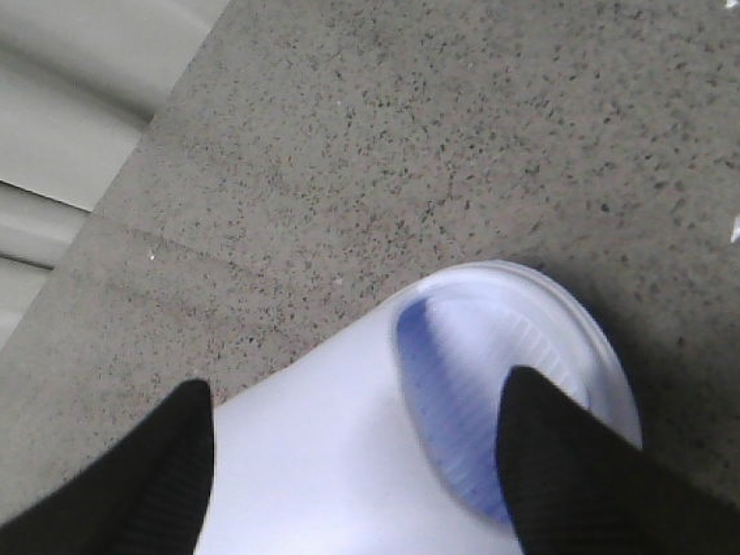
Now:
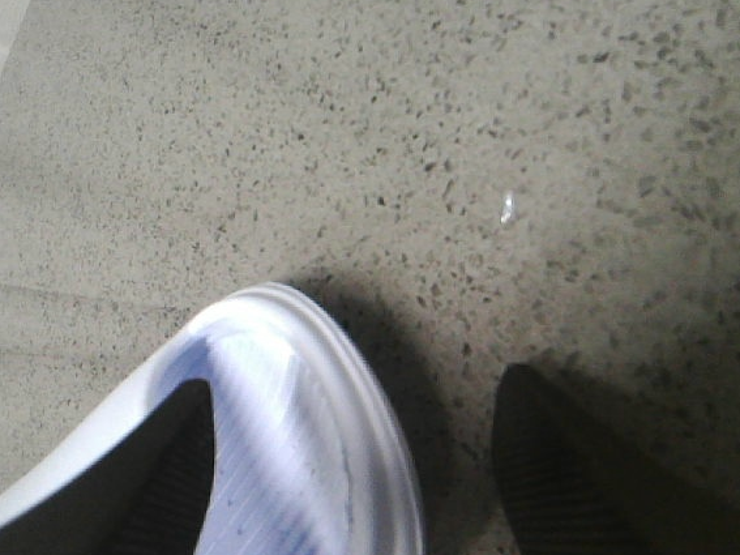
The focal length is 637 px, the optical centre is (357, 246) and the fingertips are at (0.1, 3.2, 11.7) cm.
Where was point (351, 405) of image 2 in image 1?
[598, 371]
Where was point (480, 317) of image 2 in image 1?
[699, 317]
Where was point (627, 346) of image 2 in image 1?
out of view
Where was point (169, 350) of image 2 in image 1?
[400, 302]
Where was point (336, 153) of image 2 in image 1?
[560, 161]
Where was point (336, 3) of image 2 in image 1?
[575, 33]
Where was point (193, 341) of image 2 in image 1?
[419, 299]
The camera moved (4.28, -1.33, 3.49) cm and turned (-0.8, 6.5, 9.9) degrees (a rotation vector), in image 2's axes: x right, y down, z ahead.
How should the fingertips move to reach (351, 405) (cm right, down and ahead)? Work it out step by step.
Match in image 1: (598, 371)
Lens distortion: small
Corrected for the turn = (598, 371) rotated by (0.8, -6.5, -9.9) degrees = (535, 322)
Parallax in x = 535 - 351 = 184 px
Pixels from centre = 535 - 357 = 178 px
Depth = (focal length * move right - pixels from centre * move ahead) / parallax = (637 * 4.28 - 178 * 3.49) / 184 = (2726.36 - 621.22) / 184 = 2105.14 / 184 = 11.4 cm
Right of the camera = (x - centre x) * depth / focal length = (351 - 357) * 11.4 / 637 = -0.1 cm
Down from the camera = (y - centre y) * depth / focal length = (405 - 246) * 11.4 / 637 = 2.8 cm
Offset = (right, down, depth) - fingertips = (-0.1, 2.8, 11.4) - (0.1, 3.2, 11.7) = (-0.2, -0.4, -0.3) cm
Between the fingers? yes
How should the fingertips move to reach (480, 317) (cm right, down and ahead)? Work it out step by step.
Match in image 1: (699, 317)
Lens distortion: small
Corrected for the turn = (699, 317) rotated by (0.8, -6.5, -9.9) degrees = (617, 254)
Parallax in x = 617 - 480 = 137 px
Pixels from centre = 617 - 357 = 260 px
Depth = (focal length * move right - pixels from centre * move ahead) / parallax = (637 * 4.28 - 260 * 3.49) / 137 = (2726.36 - 907.4) / 137 = 1818.96 / 137 = 13.3 cm
Right of the camera = (x - centre x) * depth / focal length = (480 - 357) * 13.3 / 637 = 2.6 cm
Down from the camera = (y - centre y) * depth / focal length = (317 - 246) * 13.3 / 637 = 1.5 cm
Offset = (right, down, depth) - fingertips = (2.6, 1.5, 13.3) - (0.1, 3.2, 11.7) = (2.5, -1.7, 1.6) cm
Between the fingers? no
